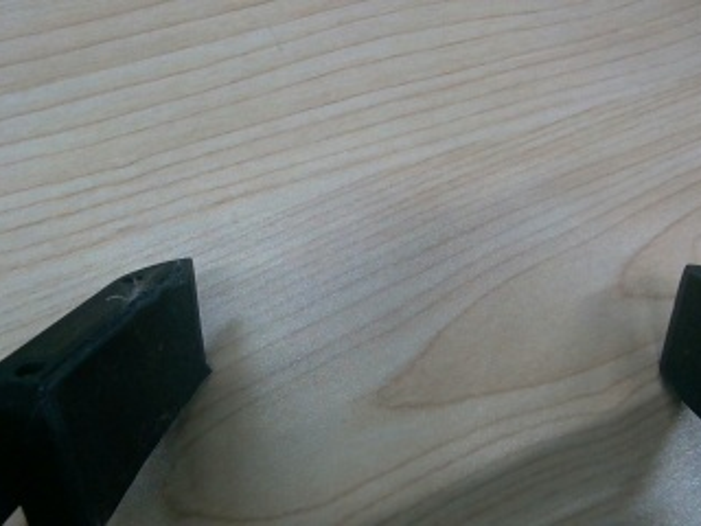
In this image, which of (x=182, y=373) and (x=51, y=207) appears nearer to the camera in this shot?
(x=182, y=373)

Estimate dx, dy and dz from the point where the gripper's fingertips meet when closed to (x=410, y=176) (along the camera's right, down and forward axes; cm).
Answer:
(-0.4, -2.9, 0.3)

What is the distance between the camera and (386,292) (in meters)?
0.10

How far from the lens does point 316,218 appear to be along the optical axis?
11.2 centimetres

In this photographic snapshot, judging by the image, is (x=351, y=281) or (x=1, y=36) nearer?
(x=351, y=281)

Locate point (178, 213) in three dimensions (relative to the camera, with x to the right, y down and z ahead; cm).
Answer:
(-4.0, -1.2, 11.5)

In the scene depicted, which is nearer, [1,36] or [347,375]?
[347,375]

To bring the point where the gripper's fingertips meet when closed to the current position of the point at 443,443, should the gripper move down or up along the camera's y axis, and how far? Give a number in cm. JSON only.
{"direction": "down", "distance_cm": 2.7}

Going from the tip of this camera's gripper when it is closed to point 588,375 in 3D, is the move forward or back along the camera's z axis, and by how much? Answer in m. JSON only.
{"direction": "back", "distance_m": 0.020}

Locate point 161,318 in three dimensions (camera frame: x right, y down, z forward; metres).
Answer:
(-0.029, 0.009, 0.076)

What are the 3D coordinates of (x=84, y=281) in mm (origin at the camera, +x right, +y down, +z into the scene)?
(-58, 4, 110)

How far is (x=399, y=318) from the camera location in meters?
0.10

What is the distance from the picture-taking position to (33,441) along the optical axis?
0.06m

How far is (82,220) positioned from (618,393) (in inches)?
4.89

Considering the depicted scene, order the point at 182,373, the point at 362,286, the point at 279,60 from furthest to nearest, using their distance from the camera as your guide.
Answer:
the point at 279,60 > the point at 362,286 > the point at 182,373

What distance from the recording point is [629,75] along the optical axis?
125mm

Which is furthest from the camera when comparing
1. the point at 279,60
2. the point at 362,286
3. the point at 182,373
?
the point at 279,60

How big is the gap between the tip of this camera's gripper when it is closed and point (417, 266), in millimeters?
11

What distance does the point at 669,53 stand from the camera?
0.13 meters

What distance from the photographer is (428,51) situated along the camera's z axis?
133mm

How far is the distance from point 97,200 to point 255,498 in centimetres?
7.8

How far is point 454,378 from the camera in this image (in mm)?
94

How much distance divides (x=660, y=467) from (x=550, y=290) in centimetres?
3.9

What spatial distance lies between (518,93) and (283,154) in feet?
0.21

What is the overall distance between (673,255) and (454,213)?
50mm

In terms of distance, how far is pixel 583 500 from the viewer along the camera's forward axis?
0.08 metres

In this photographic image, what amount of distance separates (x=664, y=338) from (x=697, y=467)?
0.03 metres
